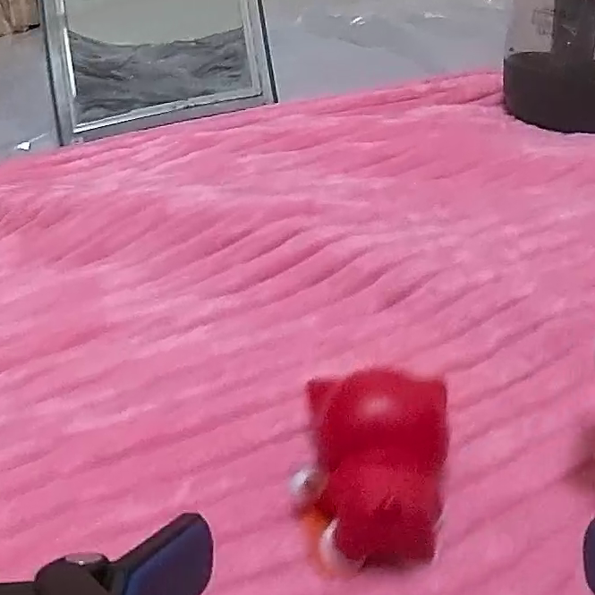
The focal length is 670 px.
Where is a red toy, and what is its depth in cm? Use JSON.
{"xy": [380, 421], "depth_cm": 20.8}
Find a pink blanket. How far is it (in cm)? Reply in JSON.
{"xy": [77, 349], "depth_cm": 27.7}
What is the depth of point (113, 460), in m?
0.228
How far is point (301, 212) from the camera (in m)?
0.356
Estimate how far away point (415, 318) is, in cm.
29.6
